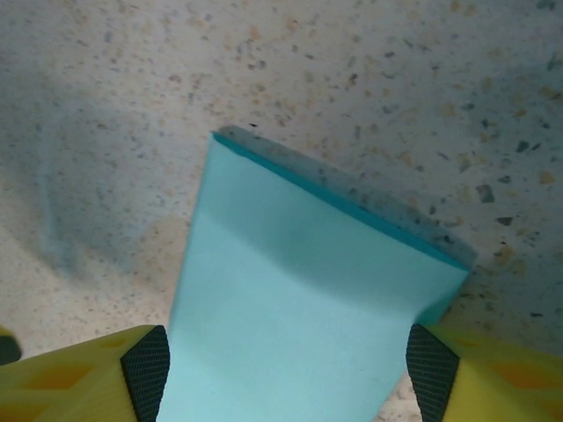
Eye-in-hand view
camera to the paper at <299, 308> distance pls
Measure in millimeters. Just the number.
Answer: 117
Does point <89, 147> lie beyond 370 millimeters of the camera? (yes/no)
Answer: no
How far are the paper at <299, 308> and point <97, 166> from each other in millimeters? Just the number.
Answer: 125
